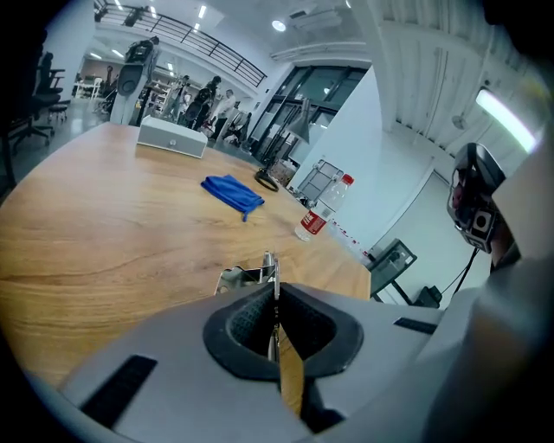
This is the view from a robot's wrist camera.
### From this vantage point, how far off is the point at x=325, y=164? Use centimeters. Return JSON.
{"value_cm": 267.5}

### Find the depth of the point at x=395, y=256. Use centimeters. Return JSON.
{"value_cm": 182.8}

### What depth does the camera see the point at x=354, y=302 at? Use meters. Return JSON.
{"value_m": 0.061}

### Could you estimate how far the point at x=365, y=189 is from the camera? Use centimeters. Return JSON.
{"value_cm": 218.4}

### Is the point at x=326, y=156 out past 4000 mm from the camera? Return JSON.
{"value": false}

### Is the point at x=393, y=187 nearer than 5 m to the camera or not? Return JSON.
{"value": true}

